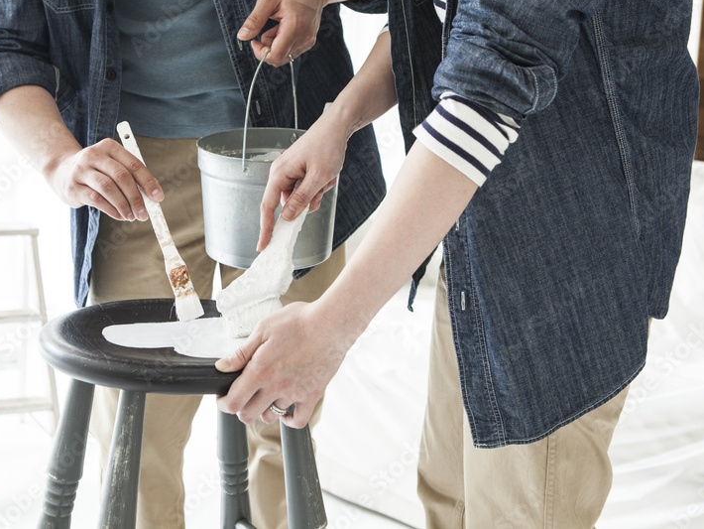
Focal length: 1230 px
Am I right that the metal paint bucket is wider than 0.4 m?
No
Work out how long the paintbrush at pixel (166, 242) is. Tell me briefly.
My estimate is 0.28 m.
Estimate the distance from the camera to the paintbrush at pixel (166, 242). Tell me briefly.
Estimated at 1.64 m.
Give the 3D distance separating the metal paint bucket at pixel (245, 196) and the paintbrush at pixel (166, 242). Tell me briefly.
Best guess: 0.12 m.
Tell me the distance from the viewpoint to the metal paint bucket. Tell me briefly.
About 1.66 m from the camera.
